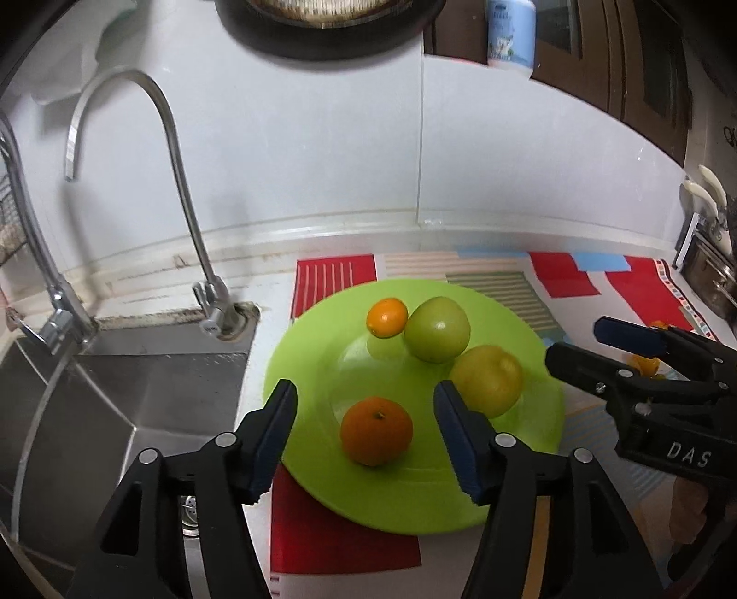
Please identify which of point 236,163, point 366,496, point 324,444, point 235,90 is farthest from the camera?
point 236,163

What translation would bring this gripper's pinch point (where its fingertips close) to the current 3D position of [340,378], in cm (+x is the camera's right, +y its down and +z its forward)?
(-1.8, 1.4, 7.5)

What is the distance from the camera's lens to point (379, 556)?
113 mm

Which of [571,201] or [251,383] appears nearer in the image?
[251,383]

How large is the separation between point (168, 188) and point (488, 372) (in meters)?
0.37

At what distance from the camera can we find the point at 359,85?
214 millimetres

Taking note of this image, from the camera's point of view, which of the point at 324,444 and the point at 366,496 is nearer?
the point at 366,496

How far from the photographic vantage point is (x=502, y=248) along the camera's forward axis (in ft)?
1.09

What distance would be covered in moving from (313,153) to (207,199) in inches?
5.33

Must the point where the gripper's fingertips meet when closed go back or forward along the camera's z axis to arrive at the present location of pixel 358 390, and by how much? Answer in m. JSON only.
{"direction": "forward", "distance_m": 0.068}

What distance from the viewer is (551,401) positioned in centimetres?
16.6

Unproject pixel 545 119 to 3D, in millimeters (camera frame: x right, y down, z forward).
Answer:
(221, -238, 233)

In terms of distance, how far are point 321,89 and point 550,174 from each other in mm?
300

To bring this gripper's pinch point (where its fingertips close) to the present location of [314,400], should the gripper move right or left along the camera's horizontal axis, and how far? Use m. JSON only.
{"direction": "left", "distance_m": 0.034}

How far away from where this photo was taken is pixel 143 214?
0.879 feet

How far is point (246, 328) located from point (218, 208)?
148 mm

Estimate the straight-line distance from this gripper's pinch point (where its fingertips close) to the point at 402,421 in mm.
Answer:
37

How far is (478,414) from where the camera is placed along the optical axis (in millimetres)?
89

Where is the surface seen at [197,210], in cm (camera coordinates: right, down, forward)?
(-20.3, -12.4, 28.3)

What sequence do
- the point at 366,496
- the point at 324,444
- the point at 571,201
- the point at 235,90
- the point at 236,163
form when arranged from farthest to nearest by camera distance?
the point at 571,201
the point at 236,163
the point at 235,90
the point at 324,444
the point at 366,496

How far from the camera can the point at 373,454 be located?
0.458 ft

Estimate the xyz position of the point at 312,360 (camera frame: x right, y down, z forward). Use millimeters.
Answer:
(-40, 35, 210)

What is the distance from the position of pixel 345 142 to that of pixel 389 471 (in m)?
0.29

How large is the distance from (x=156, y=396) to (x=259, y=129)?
29.2 cm

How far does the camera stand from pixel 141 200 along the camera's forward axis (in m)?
0.26

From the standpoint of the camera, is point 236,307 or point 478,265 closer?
point 236,307

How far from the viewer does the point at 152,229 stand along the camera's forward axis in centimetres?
28.4
